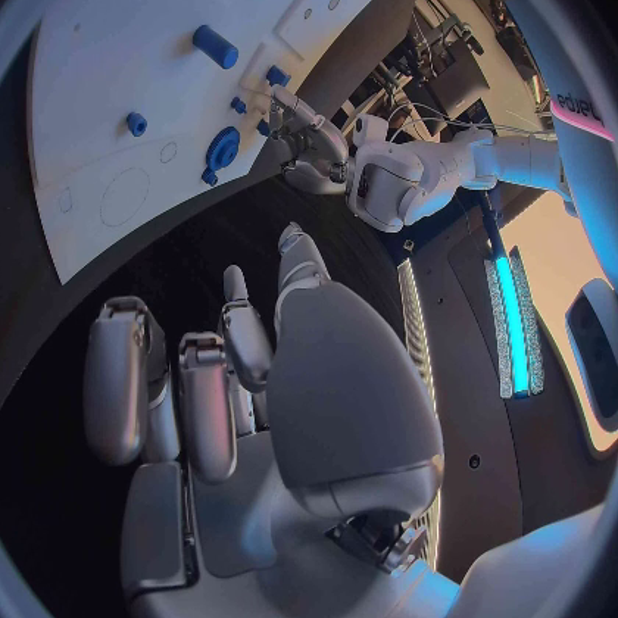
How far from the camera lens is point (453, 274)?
1.855m

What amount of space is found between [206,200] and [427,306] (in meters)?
2.174

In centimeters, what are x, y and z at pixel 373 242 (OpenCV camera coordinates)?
(80.7, -66.8, 238.0)

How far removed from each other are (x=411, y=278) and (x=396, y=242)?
493mm

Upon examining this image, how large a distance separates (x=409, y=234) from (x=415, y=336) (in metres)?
1.317

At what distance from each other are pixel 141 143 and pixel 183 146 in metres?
0.064

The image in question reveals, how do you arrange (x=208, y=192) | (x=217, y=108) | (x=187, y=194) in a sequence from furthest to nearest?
(x=208, y=192)
(x=187, y=194)
(x=217, y=108)

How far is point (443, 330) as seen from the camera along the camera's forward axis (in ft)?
5.283

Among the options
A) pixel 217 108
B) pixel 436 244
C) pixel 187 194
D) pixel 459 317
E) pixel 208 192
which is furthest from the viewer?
pixel 436 244

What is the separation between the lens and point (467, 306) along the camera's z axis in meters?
1.521

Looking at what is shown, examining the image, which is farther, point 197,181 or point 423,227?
point 423,227

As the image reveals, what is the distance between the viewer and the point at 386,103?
1.199 meters

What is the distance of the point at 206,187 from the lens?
0.286 meters

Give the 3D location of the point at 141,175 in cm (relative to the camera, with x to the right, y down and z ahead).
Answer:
(-17.3, -11.5, 14.4)

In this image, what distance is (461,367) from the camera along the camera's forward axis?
1.285 m

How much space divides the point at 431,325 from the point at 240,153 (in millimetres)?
1982

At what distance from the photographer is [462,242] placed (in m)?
1.989

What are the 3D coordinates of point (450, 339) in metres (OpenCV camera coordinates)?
(1.247, 0.204, 1.496)

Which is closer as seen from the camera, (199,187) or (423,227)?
(199,187)

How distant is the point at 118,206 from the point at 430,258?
2869 mm

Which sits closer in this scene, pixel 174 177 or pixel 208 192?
pixel 174 177

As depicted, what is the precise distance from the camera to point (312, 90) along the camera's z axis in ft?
1.085

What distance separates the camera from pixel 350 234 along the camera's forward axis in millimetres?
1938
